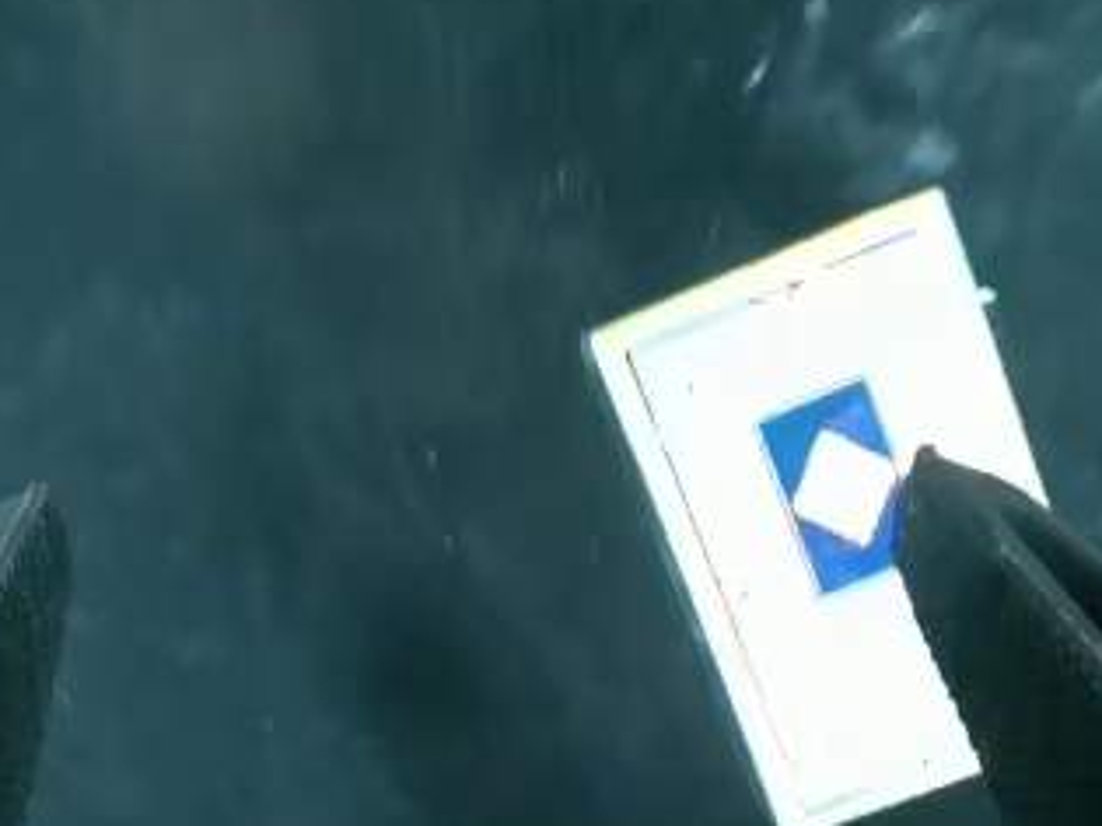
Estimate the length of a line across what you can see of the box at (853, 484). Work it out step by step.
Physical size: about 9.6 cm
Edges: (764, 261), (970, 775)
Size in the image = sqrt((970 - 764)^2 + (775 - 261)^2) = 554 px
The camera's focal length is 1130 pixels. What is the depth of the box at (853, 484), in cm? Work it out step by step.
Depth = focal length * physical size / size in the image = 1130 * 9.6 / 554 = 19.6 cm
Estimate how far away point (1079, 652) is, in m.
0.090
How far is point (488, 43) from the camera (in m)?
0.198
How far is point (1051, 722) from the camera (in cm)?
9.4
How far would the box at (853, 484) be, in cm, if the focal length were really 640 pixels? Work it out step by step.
Depth = focal length * physical size / size in the image = 640 * 9.6 / 554 = 11.1 cm
